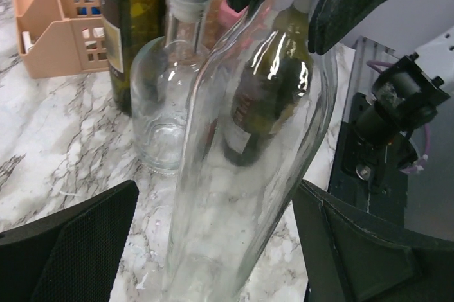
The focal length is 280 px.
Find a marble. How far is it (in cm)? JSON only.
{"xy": [43, 153], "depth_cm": 34.0}
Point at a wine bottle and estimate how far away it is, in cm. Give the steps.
Position in the image: (276, 74)
Endpoints: (242, 71), (296, 105)
Size in the image = √((296 - 242)² + (105 - 71)²) = 64 px
Actual size ≈ 2.2 cm
Distance from the camera = focal length · actual size / size in the image = 280 · 2.2 / 64 = 9.6 cm
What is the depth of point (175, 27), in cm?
22.3
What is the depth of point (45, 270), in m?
0.07
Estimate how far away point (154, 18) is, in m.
0.28
